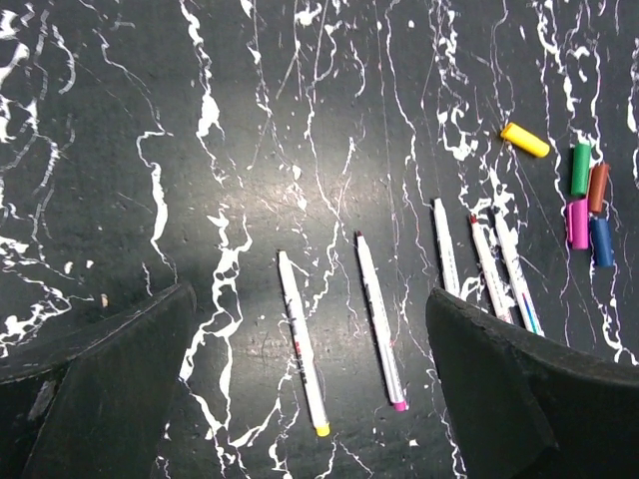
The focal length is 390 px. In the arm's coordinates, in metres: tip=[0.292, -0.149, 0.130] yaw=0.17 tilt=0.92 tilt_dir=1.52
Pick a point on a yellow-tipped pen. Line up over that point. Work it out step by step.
Yellow-tipped pen: pixel (302, 342)
Spot straight below the gripper: (262, 273)
Offset right in the image ≈ 0.026 m
Offset up in the image ≈ -0.046 m
Image right, in the arm's axes = (cos(yaw), sin(yaw)) = (cos(0.17), sin(0.17)) = (0.986, 0.169)
Image up, in the arm's axes = (-sin(yaw), cos(yaw)) = (-0.169, 0.986)
Move = offset right * image right + offset up * image up = 0.026 * (0.986, 0.169) + (-0.046) * (-0.169, 0.986) = (0.033, -0.041) m
Target = tip + move = (0.292, -0.149) + (0.033, -0.041) = (0.325, -0.190) m
Distance to move = sqrt(0.033^2 + (-0.041)^2) = 0.053 m
Lined up before the move (within 0.02 m)? 0.053 >= 0.02, so no
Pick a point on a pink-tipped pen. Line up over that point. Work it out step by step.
Pink-tipped pen: pixel (379, 321)
Spot straight below the gripper: (262, 273)
Offset right in the image ≈ 0.081 m
Offset up in the image ≈ -0.034 m
Image right, in the arm's axes = (cos(yaw), sin(yaw)) = (cos(0.17), sin(0.17)) = (0.986, 0.169)
Image up, in the arm's axes = (-sin(yaw), cos(yaw)) = (-0.169, 0.986)
Move = offset right * image right + offset up * image up = 0.081 * (0.986, 0.169) + (-0.034) * (-0.169, 0.986) = (0.086, -0.020) m
Target = tip + move = (0.292, -0.149) + (0.086, -0.020) = (0.378, -0.169) m
Distance to move = sqrt(0.086^2 + (-0.020)^2) = 0.088 m
Lined up before the move (within 0.02 m)? 0.088 >= 0.02, so no
